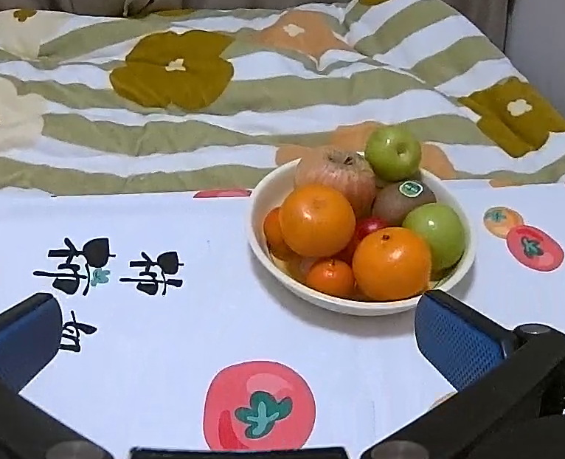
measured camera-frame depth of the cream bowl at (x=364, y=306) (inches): 15.4
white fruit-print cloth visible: Yep
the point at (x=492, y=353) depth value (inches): 4.1
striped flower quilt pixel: (x=172, y=103)
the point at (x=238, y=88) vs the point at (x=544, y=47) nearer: point at (x=238, y=88)
